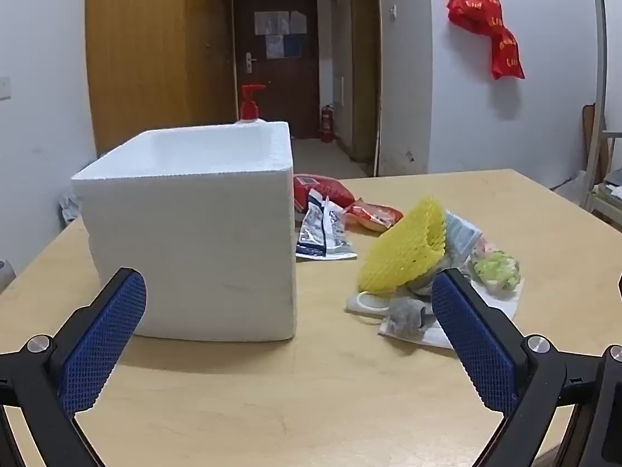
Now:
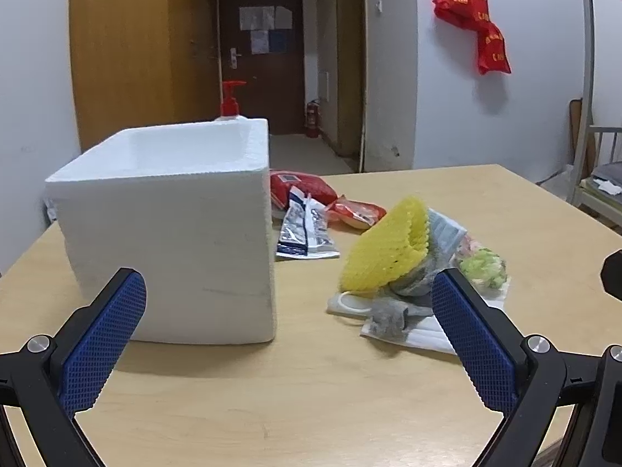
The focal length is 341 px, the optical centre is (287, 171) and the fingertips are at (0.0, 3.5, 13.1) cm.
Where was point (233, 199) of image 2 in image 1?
[255, 199]
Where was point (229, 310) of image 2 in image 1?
[249, 308]
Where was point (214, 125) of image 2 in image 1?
[236, 127]
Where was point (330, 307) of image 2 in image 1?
[349, 306]
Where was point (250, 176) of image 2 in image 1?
[275, 176]
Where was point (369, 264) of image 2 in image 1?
[388, 264]
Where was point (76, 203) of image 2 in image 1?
[101, 201]
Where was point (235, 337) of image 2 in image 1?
[255, 334]
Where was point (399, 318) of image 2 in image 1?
[416, 317]
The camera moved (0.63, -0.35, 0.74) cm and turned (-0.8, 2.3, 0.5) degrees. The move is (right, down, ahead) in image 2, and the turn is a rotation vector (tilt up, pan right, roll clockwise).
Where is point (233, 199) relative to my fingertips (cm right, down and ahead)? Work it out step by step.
Same point in image 1: (255, 199)
Lens distortion: small
Without the rotation = (255, 199) rotated by (0.8, -2.3, -0.5) degrees = (241, 195)
Parallax in x = 241 - 233 = 8 px, too small to triangulate
Depth ~ 22.3 cm
Right of the camera = (x - centre x) * depth / focal length = (233 - 287) * 22.3 / 341 = -3.5 cm
Down from the camera = (y - centre y) * depth / focal length = (199 - 171) * 22.3 / 341 = 1.8 cm
Offset = (right, down, depth) - fingertips = (-3.5, 1.8, 22.3) - (0.0, 3.5, 13.1) = (-3.5, -1.7, 9.2) cm
If I closed now, would that point be between the fingertips? no
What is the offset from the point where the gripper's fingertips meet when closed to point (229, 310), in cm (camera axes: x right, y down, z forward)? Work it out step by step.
Same point in image 1: (249, 308)
Lens distortion: small
Without the rotation = (249, 308) rotated by (0.8, -2.3, -0.5) degrees = (236, 304)
Parallax in x = 236 - 229 = 7 px, too small to triangulate
Depth ~ 25.4 cm
Right of the camera ~ -4.6 cm
Down from the camera ~ 11.1 cm
Offset = (right, down, depth) - fingertips = (-4.6, 11.1, 25.4) - (0.0, 3.5, 13.1) = (-4.6, 7.6, 12.3) cm
If I closed now, would that point be between the fingertips? no
